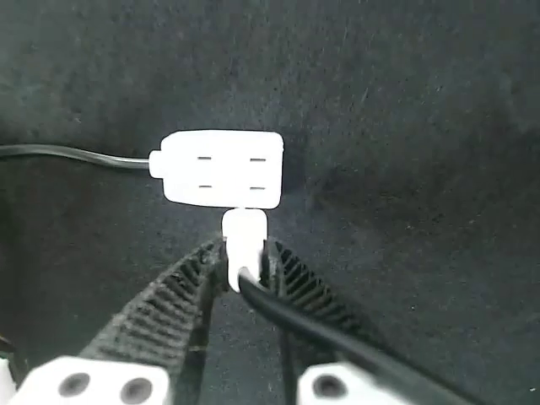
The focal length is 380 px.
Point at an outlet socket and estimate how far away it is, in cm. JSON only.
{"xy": [221, 169], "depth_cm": 13.9}
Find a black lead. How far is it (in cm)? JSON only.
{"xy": [77, 153], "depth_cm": 17.8}
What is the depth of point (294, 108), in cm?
16.6
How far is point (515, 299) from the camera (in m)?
0.18
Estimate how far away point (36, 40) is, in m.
0.17
